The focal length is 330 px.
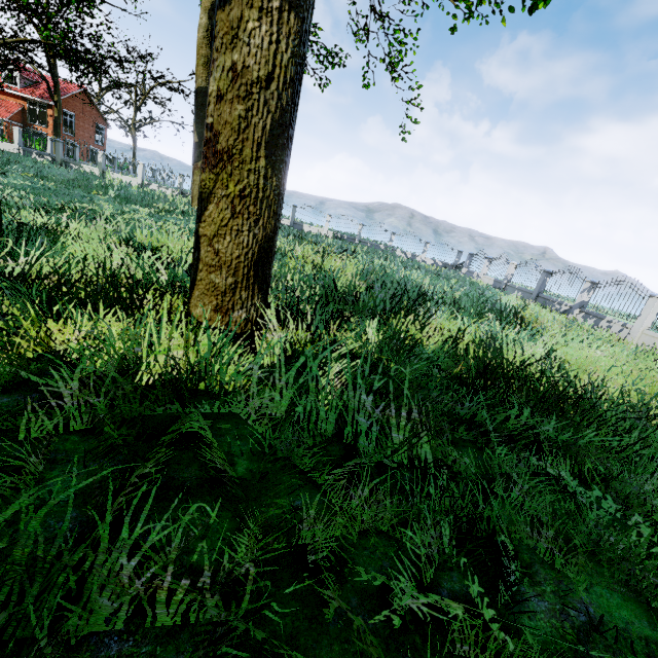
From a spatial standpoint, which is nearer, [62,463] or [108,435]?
[62,463]

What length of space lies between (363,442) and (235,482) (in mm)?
1033

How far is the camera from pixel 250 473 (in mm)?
2246

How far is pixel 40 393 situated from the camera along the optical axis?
96.5 inches

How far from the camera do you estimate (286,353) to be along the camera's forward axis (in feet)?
13.3

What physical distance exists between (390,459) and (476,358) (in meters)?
3.79

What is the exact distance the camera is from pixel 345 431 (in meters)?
2.83

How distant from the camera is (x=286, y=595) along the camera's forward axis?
1593mm

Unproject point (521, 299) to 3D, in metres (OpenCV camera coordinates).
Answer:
(11.49, -1.75, 19.61)

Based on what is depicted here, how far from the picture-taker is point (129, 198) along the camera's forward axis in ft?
54.5

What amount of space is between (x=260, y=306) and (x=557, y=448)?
3.63 meters

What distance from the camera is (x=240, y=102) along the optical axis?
9.60 ft

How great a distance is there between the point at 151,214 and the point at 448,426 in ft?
49.7

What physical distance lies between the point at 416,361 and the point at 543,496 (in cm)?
226

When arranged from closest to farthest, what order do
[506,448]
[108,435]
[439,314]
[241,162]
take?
[108,435], [241,162], [506,448], [439,314]

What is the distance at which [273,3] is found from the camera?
2707mm

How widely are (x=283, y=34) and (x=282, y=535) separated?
150 inches

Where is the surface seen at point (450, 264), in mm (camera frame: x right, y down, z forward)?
(11254, -5936, 30391)

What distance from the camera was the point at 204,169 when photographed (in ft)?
10.6

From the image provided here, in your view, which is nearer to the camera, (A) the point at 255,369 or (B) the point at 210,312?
(A) the point at 255,369

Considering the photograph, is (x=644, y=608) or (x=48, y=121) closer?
(x=644, y=608)

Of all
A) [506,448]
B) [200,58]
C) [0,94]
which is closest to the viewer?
[506,448]

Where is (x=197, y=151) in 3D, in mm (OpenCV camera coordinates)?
(-7664, -10369, 19234)
